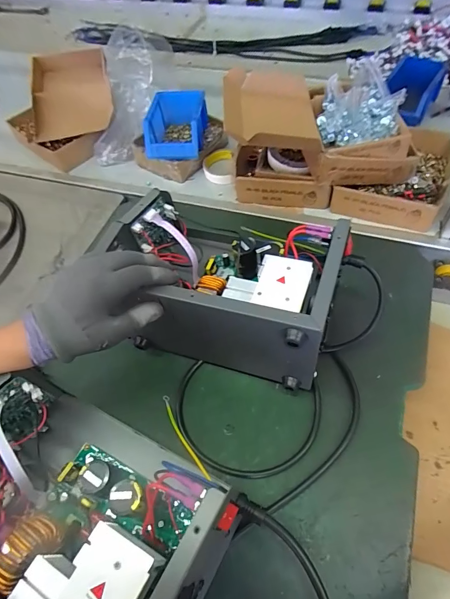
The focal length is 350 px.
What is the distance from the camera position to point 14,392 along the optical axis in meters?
0.36

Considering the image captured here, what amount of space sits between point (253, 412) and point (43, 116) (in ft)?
2.71

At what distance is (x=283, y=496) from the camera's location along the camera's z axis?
0.39m

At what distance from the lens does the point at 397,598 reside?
320mm

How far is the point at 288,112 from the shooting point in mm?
667

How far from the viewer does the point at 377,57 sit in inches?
44.64

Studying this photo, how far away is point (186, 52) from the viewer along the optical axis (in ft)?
4.25

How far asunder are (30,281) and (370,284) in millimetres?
595

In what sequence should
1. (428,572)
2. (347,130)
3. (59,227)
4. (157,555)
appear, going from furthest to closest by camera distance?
1. (59,227)
2. (347,130)
3. (428,572)
4. (157,555)

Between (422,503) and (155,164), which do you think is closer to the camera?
(422,503)

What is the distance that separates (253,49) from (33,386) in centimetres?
133.5

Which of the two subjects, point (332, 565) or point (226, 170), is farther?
point (226, 170)

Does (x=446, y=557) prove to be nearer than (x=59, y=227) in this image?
Yes

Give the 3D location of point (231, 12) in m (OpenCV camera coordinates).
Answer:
(0.035, -1.072, 1.413)

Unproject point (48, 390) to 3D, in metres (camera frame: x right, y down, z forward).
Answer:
(-0.201, 0.108, 0.403)

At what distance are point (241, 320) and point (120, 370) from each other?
24.4cm

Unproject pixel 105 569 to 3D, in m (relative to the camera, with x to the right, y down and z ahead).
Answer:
(-0.089, 0.204, 0.249)

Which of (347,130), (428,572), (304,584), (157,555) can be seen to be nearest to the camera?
(157,555)

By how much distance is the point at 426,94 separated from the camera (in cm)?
73.9

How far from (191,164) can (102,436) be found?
565 mm

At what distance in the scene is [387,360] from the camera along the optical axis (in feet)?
1.55

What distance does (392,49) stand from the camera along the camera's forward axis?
45.97 inches

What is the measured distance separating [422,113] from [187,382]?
0.77 meters
